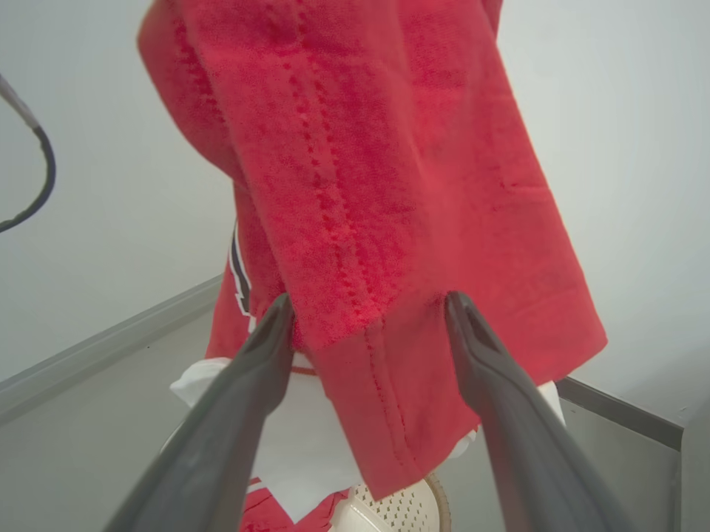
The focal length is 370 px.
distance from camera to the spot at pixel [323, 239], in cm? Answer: approx. 9.8 centimeters
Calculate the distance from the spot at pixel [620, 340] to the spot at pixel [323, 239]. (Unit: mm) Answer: approx. 628 millimeters
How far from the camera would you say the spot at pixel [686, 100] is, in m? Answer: approx. 0.395 meters
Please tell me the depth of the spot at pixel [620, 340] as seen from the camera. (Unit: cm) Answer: approx. 53.5 centimeters
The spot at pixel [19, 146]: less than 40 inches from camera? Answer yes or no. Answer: yes
